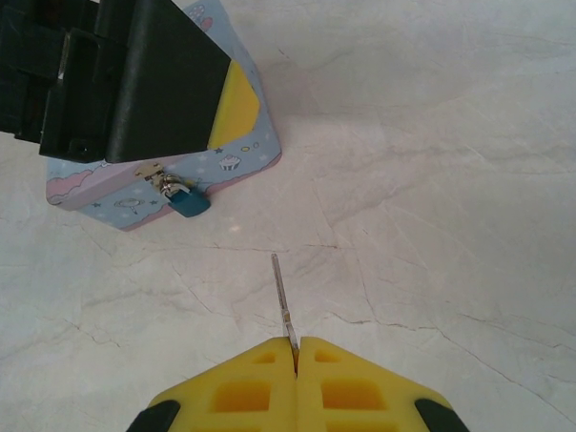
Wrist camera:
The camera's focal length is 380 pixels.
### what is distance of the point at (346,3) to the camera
about 0.345 m

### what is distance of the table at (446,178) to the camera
about 0.253 m

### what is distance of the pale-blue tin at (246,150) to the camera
about 0.282 m

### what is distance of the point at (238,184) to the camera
about 0.316 m

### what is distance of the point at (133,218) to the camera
about 0.326 m

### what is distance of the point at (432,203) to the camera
about 0.251 m

